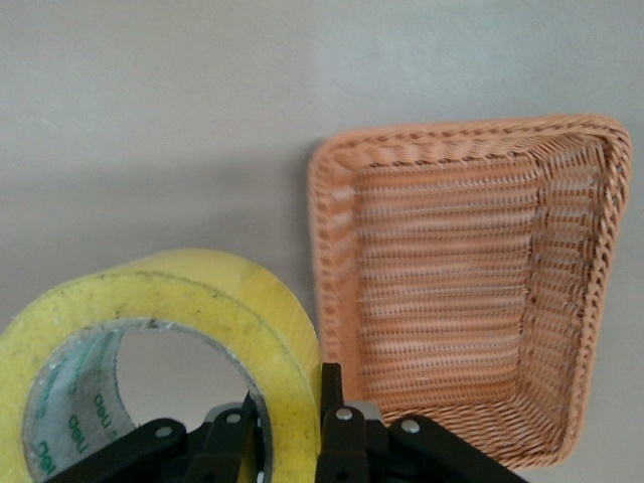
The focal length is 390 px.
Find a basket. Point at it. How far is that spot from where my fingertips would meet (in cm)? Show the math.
Where the fingertips would meet: pixel (298, 384), depth ≈ 16.4 cm
Basket: pixel (464, 235), depth ≈ 37.0 cm
Forward = object depth - fingertip depth = 37.0 - 16.4 = 20.6 cm
Right of the fingertips ≈ 14.4 cm
Down from the fingertips ≈ -6.7 cm
Distance = sqrt(forward^2 + right^2 + down^2) = sqrt(20.6^2 + 14.4^2 + (-6.7)^2) = 26.0 cm
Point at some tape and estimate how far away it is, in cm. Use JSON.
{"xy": [63, 412], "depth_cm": 13.0}
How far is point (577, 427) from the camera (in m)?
0.371
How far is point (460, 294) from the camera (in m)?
0.389
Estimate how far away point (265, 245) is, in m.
0.376
